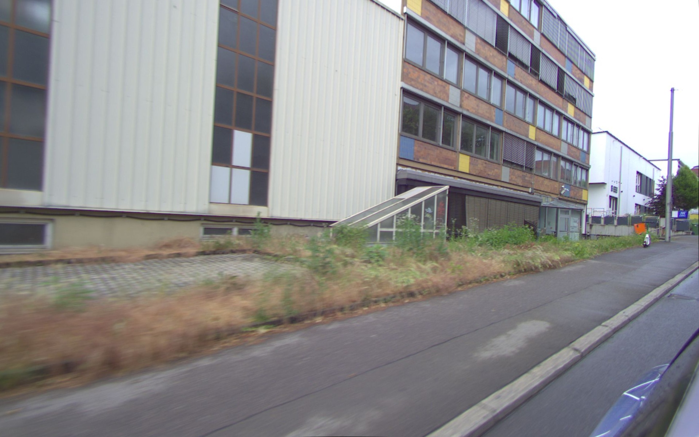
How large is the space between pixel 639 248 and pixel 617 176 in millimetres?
30631

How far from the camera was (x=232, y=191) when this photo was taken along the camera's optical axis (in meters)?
11.5

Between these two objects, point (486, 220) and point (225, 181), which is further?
point (486, 220)

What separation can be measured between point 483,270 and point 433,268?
3.69ft

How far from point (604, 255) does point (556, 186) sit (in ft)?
59.9

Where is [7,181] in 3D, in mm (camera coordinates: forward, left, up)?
(8087, 7547, 717)

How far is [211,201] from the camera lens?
1105cm

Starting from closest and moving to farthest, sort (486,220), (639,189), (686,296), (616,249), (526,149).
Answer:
(686,296), (616,249), (486,220), (526,149), (639,189)

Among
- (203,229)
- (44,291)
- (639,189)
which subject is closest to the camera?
(44,291)

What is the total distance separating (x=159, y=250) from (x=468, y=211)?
15.0 metres

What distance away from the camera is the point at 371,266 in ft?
20.0

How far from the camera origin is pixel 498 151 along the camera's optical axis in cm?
2295

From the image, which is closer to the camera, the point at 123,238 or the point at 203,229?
the point at 123,238

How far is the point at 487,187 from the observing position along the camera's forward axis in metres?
20.2

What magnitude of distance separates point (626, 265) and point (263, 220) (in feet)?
35.9

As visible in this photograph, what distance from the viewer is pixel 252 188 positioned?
11.9 metres

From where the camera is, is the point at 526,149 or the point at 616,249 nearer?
the point at 616,249

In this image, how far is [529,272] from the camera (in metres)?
8.54

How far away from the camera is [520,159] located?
1056 inches

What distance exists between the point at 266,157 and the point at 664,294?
10756 millimetres

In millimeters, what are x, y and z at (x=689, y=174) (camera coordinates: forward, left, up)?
(47183, -45009, 4985)

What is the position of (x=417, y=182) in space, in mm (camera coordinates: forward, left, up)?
(16276, -3253, 1352)

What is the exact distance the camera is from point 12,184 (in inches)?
319
